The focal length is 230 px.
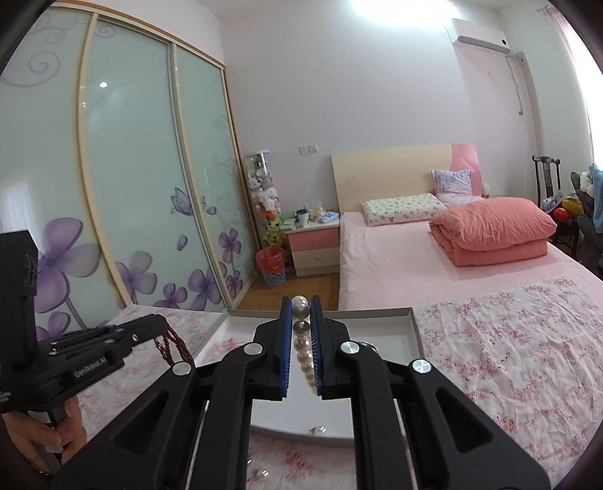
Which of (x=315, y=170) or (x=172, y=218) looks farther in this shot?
(x=315, y=170)

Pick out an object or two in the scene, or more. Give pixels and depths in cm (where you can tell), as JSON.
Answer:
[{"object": "white pearl bracelet", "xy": [302, 339]}, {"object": "loose pearl bead", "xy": [319, 431], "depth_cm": 18.8}]

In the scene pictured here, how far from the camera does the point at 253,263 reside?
2.312 metres

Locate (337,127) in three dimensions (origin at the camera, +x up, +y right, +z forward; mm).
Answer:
(1095, 345, 1965)

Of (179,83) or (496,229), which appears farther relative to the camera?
(179,83)

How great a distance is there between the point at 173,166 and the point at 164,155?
0.109 m

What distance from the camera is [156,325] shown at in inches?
6.38

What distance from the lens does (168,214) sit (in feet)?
4.090

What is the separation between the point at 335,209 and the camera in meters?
2.237

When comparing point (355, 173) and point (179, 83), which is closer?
point (179, 83)

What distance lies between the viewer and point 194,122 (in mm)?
1474

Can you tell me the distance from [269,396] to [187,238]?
5.055 feet

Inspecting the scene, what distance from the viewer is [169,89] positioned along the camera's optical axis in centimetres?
117.0

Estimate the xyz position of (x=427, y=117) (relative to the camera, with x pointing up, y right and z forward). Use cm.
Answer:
(122.9, 121.9, 174.9)

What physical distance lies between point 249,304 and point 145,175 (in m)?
1.279

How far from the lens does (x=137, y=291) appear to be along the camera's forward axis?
947 millimetres

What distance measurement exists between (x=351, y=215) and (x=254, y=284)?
3.619 feet

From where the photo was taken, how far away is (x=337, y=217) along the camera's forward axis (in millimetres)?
2039
